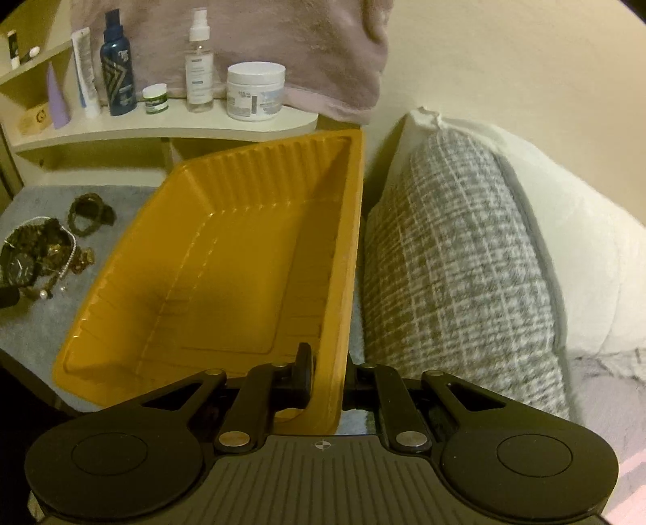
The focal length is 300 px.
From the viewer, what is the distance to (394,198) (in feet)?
0.904

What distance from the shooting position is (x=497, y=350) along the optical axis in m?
0.164

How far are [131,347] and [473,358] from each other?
0.792ft

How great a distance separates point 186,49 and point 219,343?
0.341m

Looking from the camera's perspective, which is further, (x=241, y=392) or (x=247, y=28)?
(x=247, y=28)

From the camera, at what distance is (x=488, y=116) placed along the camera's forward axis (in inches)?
13.47

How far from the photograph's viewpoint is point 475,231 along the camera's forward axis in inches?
7.70

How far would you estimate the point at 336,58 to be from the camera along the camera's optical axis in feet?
0.887

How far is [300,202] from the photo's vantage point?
0.277 metres

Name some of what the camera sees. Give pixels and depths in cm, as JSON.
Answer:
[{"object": "empty orange plastic tray", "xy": [202, 263], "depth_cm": 25.1}, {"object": "pinkish towel", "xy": [303, 53], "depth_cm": 27.1}, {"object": "grey woven pillow", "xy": [464, 263], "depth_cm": 19.5}]

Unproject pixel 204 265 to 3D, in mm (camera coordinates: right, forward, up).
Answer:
(-101, 248, 12)

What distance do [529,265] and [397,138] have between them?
0.296 meters

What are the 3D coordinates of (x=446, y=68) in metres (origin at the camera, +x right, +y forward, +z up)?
(0.163, 0.298, 0.275)

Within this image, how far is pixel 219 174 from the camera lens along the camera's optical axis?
27.2cm

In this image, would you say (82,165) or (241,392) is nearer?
(241,392)

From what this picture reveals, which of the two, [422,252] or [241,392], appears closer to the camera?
[241,392]

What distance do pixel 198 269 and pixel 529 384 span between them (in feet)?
0.868

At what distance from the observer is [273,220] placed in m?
0.269
